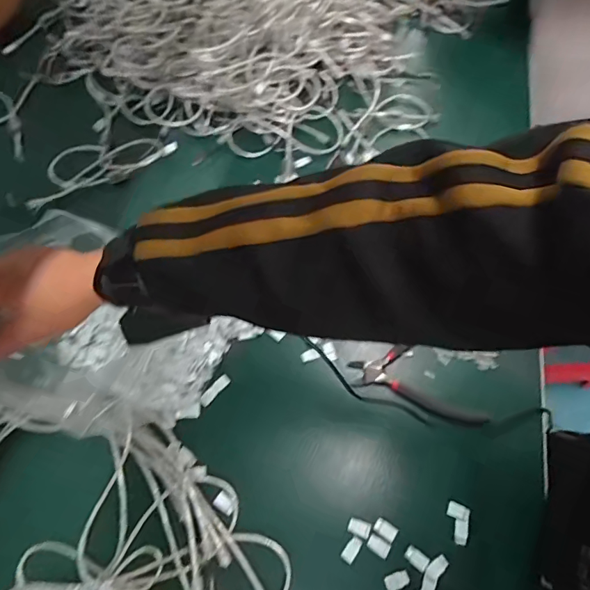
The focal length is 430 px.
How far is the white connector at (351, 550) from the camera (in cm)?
41.6
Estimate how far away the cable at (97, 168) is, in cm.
62.9
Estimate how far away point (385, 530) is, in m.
0.42
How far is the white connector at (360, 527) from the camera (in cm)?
42.5
